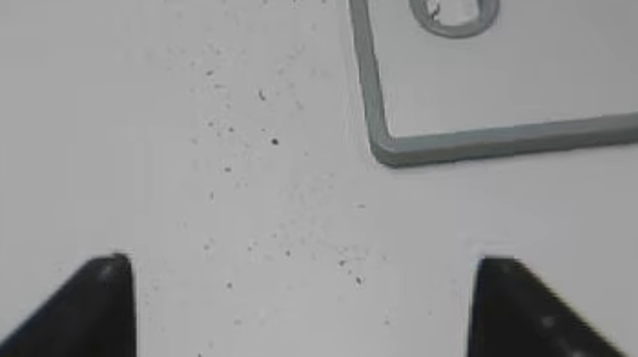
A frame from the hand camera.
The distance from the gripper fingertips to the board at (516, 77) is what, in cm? 28.8 cm
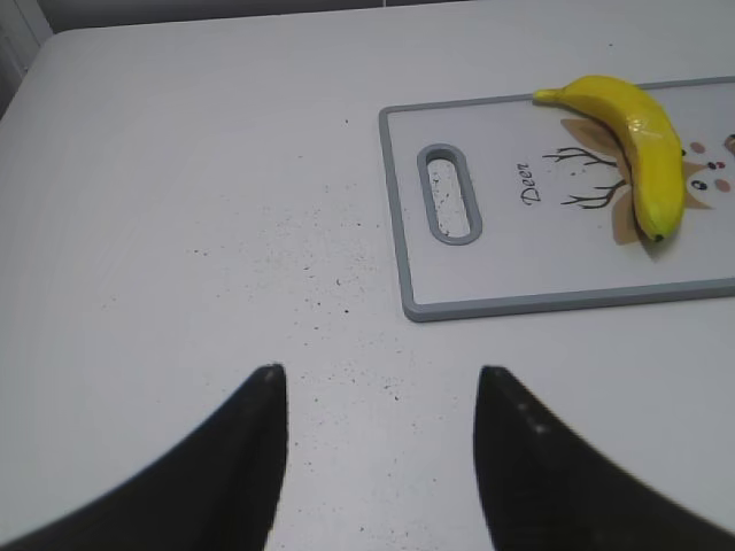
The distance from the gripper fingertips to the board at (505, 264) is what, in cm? 30.2 cm
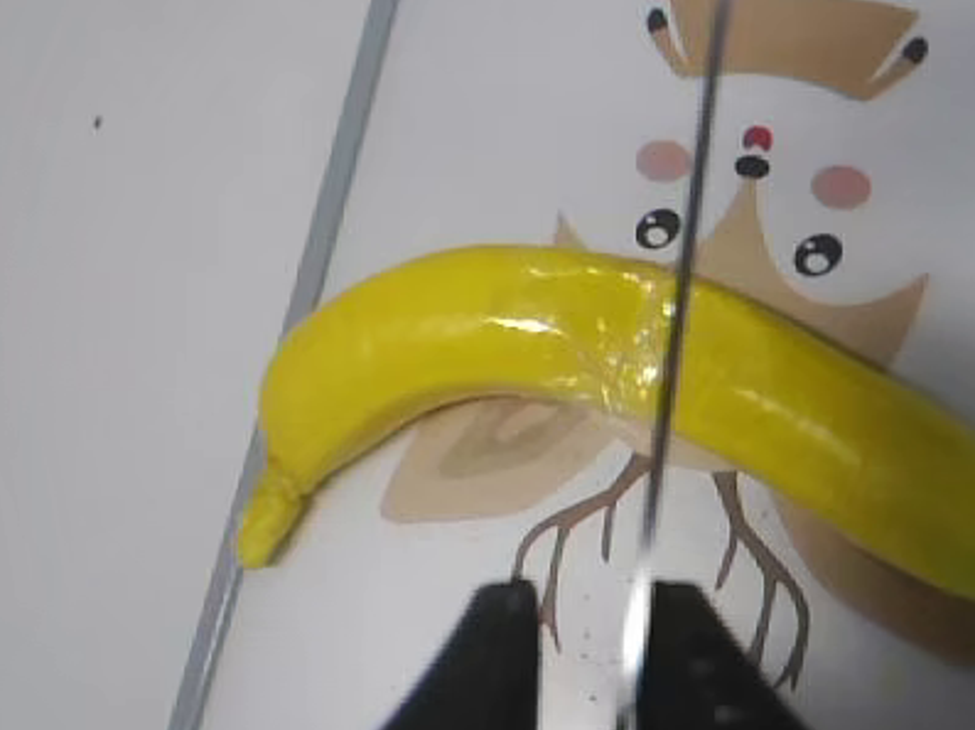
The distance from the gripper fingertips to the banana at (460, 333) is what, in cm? 14.6 cm
